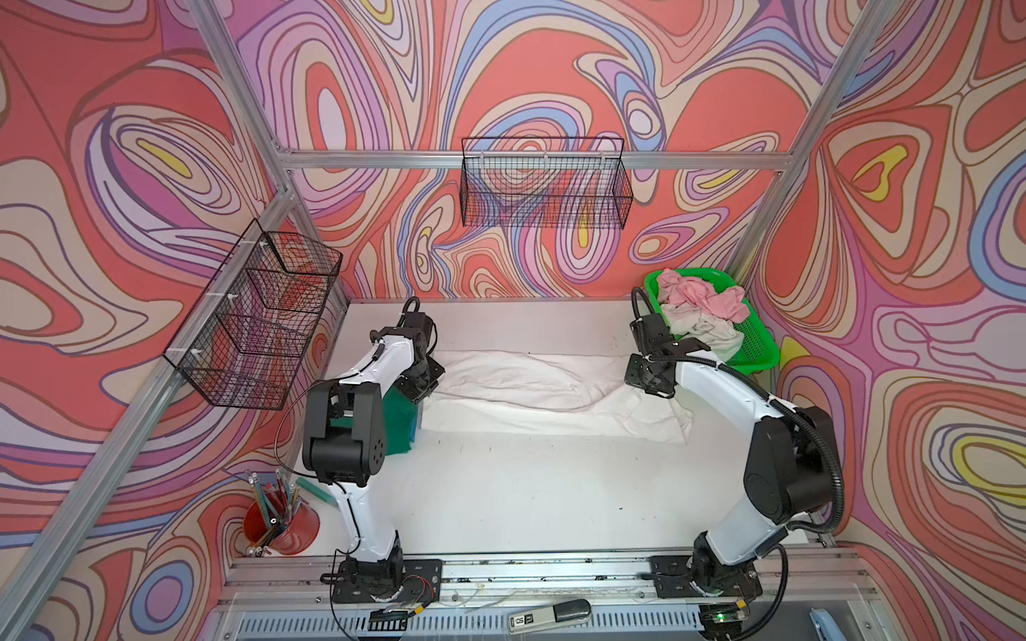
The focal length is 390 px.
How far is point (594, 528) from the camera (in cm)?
81.9
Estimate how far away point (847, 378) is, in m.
0.789
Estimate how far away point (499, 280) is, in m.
1.234
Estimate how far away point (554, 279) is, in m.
1.237
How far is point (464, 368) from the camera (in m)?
1.072
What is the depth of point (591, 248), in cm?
115.7
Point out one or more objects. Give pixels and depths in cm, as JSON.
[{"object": "red pen cup", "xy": [297, 536], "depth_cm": 78.6}, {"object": "pink t shirt", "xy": [729, 303], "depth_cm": 112.8}]
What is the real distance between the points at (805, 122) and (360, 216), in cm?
109.2
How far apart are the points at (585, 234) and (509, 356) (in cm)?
41.4
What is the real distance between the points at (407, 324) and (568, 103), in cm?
60.4
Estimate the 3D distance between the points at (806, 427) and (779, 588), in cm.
46.1
